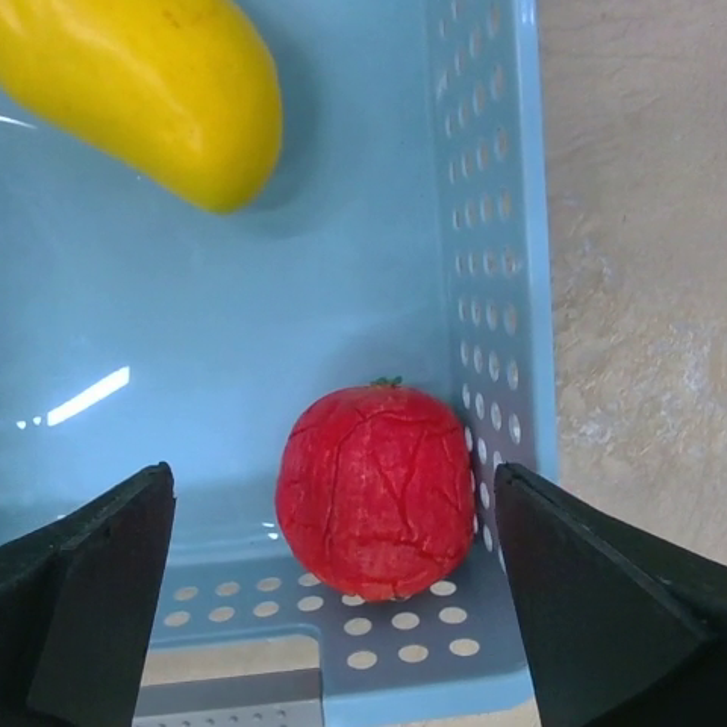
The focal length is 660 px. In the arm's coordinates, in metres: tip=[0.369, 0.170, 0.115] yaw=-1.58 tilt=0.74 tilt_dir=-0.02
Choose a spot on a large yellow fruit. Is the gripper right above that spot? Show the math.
Large yellow fruit: at (144, 74)
Where the gripper would land: (333, 450)
Gap right in the image ≈ -0.051 m
Gap up in the image ≈ 0.104 m
Image right, in the arm's axes = (cos(yaw), sin(yaw)) = (cos(-1.58), sin(-1.58)) = (-0.009, -1.000)
Image up, in the arm's axes = (-sin(yaw), cos(yaw)) = (1.000, -0.009)
Move = gap right × image right + gap up × image up = -0.051 × (-0.009, -1.000) + 0.104 × (1.000, -0.009) = (0.104, 0.050) m
Goal = tip + move = (0.369, 0.170) + (0.104, 0.050) = (0.473, 0.220) m
Distance to move = √(0.104² + 0.050²) = 0.115 m
Lined up (within 0.02 m)? 0.115 ≥ 0.02, so no
